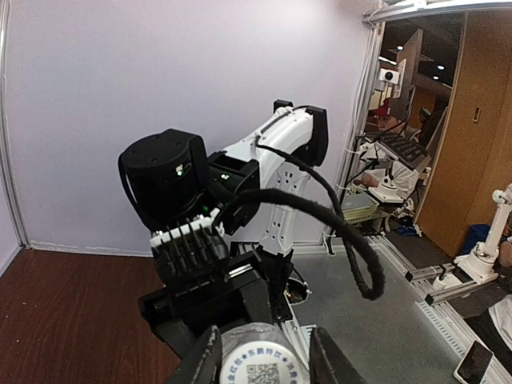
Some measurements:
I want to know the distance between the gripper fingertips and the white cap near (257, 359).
From the fingertips, the distance to the white cap near (257, 359) comes to 12 mm.
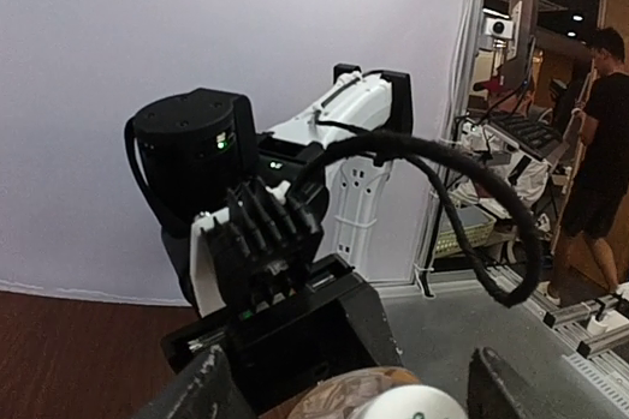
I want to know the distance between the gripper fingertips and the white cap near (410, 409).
From the fingertips, the distance to the white cap near (410, 409) comes to 21 mm.
